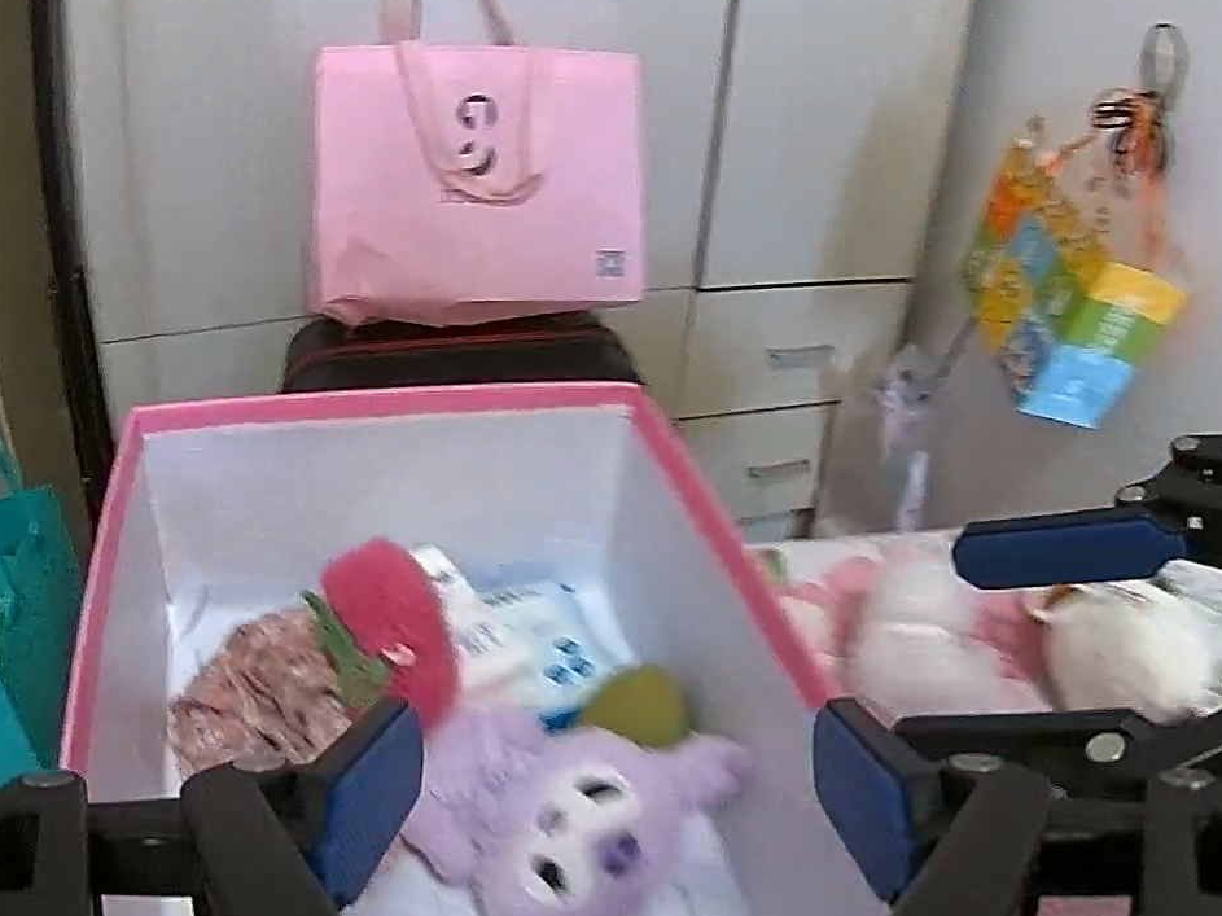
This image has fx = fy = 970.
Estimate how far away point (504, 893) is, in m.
0.283
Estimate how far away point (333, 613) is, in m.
0.298
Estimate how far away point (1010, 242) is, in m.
0.969
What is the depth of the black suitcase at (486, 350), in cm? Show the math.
Actual size ≈ 34.1 cm
Opposite edges: (287, 356), (625, 347)
Apparent size = √((625 - 287)² + (356 - 347)²) = 338 px
Depth = focal length × actual size / apparent size = 970 × 34.1 / 338 = 97.9 cm
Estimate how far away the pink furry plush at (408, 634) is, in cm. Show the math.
Actual size ≈ 6.0 cm
Opposite edges: (349, 551), (455, 700)
Apparent size = √((455 - 349)² + (700 - 551)²) = 183 px
Depth = focal length × actual size / apparent size = 970 × 6.0 / 183 = 31.8 cm
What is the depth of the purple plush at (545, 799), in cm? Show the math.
Actual size ≈ 8.9 cm
Opposite edges: (436, 731), (667, 877)
Apparent size = √((667 - 436)² + (877 - 731)²) = 273 px
Depth = focal length × actual size / apparent size = 970 × 8.9 / 273 = 31.6 cm
